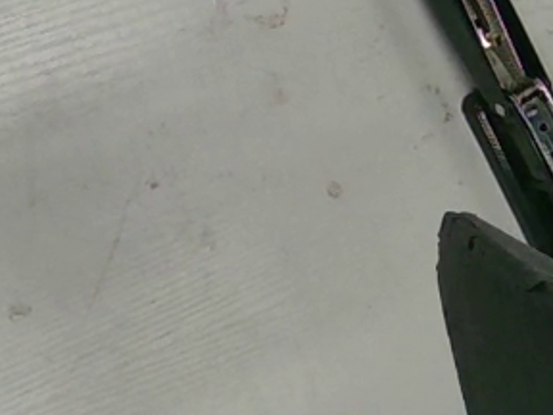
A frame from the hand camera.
The distance from the camera to point (x=525, y=183) is 0.363 m.
The image puts point (x=390, y=264) at a depth of 0.367 m.
The distance of point (x=120, y=108) from point (x=525, y=183) is about 0.174 m.
